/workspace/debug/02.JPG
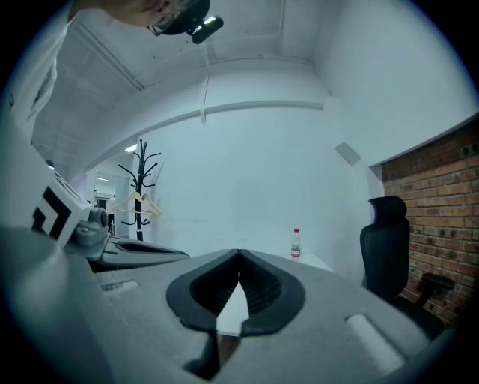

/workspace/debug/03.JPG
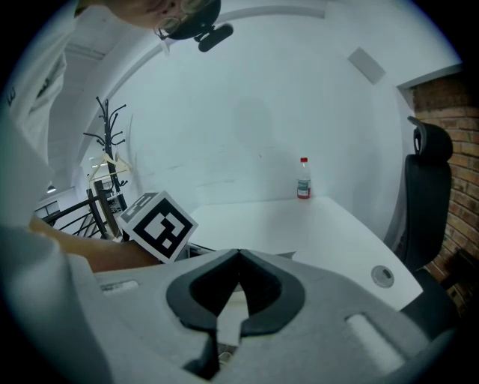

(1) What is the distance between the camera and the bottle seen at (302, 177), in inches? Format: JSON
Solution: {"estimate_in": 18.8}
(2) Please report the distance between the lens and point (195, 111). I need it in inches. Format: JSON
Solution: {"estimate_in": 22.9}
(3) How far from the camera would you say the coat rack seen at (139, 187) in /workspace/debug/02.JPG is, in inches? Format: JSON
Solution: {"estimate_in": 30.6}
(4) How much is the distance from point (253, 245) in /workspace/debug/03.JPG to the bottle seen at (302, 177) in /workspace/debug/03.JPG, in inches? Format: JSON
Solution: {"estimate_in": 14.4}
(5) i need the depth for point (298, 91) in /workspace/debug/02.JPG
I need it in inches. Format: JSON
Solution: {"estimate_in": 36.5}
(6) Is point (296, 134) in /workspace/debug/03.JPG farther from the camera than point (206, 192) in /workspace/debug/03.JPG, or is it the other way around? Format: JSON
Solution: {"estimate": "point (206, 192) in /workspace/debug/03.JPG"}
